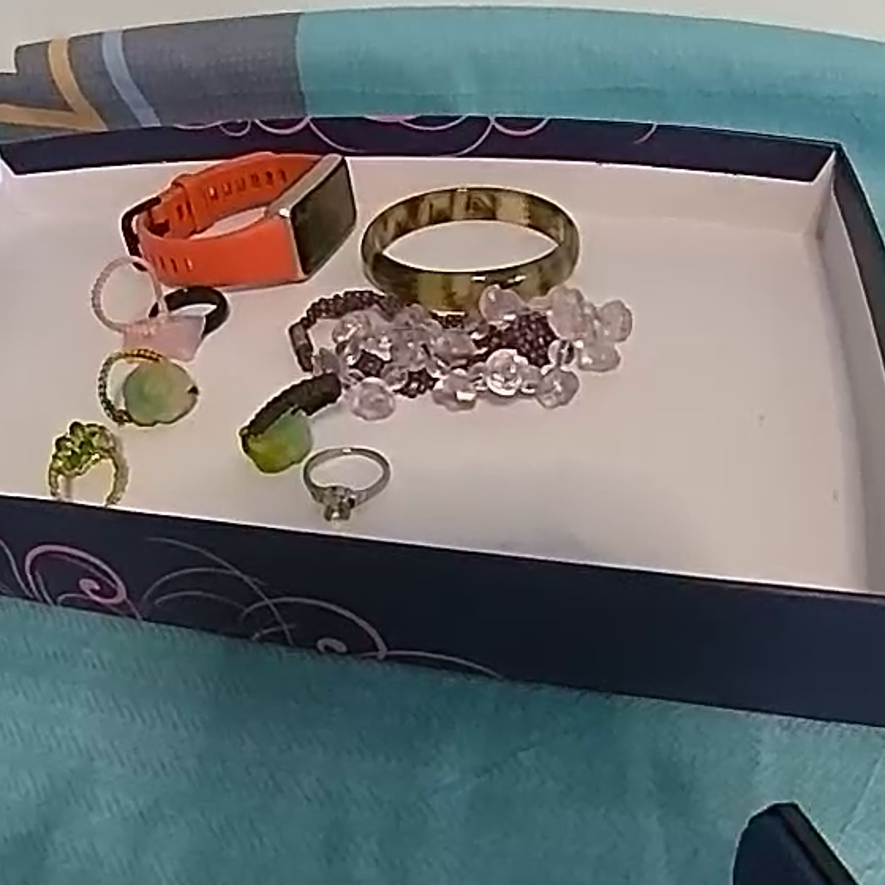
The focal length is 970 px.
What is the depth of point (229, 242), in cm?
25.3
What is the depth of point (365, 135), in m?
0.287
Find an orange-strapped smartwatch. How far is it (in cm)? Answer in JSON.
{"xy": [299, 193], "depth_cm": 25.9}
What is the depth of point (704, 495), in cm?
19.0
